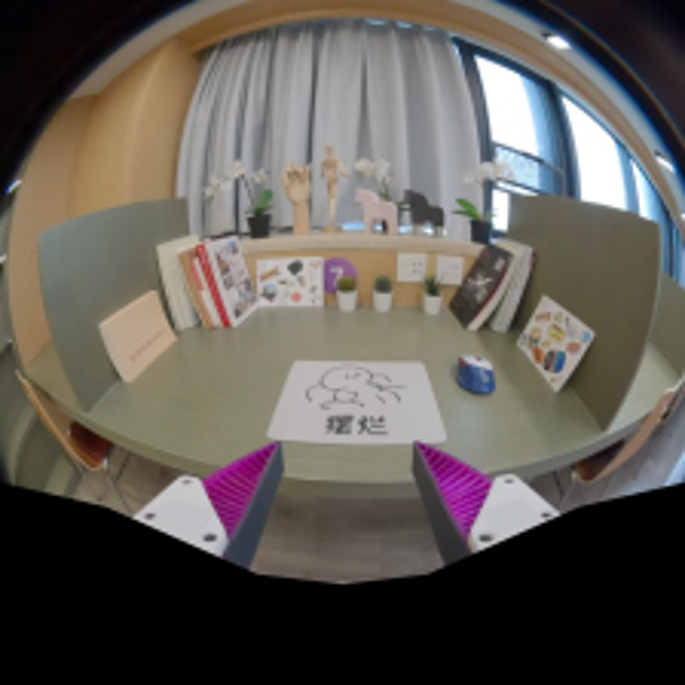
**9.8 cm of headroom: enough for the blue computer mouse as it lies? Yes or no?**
yes

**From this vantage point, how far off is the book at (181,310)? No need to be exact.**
67 cm or so.

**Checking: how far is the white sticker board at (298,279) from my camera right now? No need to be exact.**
Looks like 79 cm.

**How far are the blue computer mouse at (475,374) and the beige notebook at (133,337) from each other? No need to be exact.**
The distance is about 73 cm.

